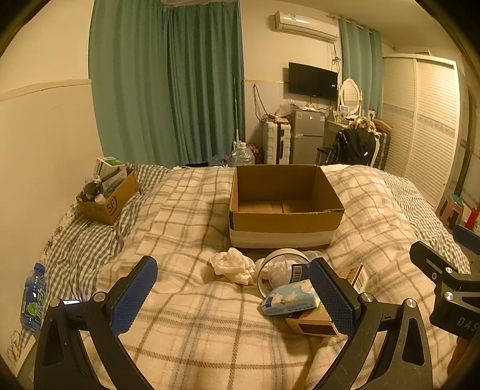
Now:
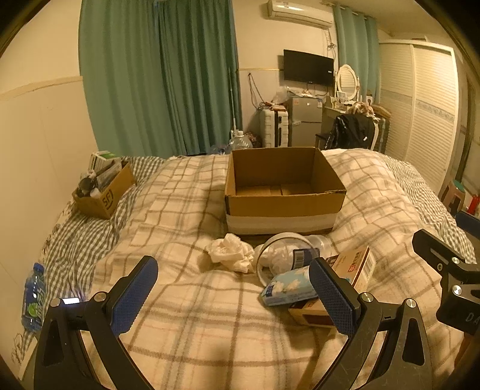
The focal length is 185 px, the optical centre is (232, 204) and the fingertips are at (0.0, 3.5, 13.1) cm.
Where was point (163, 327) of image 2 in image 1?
[170, 332]
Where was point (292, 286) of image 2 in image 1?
[290, 298]
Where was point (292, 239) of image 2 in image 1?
[292, 255]
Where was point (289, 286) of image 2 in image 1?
[287, 298]
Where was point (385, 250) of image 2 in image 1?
[378, 266]
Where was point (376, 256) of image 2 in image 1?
[369, 272]
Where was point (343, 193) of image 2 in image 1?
[341, 212]
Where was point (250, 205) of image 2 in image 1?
[253, 220]
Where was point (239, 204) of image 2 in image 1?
[242, 219]
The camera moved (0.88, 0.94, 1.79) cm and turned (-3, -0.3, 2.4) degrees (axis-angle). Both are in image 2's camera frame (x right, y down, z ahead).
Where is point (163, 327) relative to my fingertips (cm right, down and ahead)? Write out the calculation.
Match in image 1: (170, 332)
Lens distortion: too large to triangulate
Depth by eye ≈ 15.2 cm
Right of the camera ≈ -7.3 cm
Down from the camera ≈ 12.8 cm
From the fingertips = (right, down, depth) − fingertips = (-7.3, 12.8, 15.2) − (0.0, 3.5, 13.1) = (-7.3, 9.3, 2.1) cm
Would the fingertips close on that exact spot? no
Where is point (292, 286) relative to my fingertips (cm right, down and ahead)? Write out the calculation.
Match in image 1: (290, 298)
Lens distortion: too large to triangulate
Depth by eye ≈ 18.0 cm
Right of the camera ≈ 6.5 cm
Down from the camera ≈ 8.8 cm
From the fingertips = (right, down, depth) − fingertips = (6.5, 8.8, 18.0) − (0.0, 3.5, 13.1) = (6.5, 5.3, 4.9) cm
Would the fingertips close on that exact spot? no
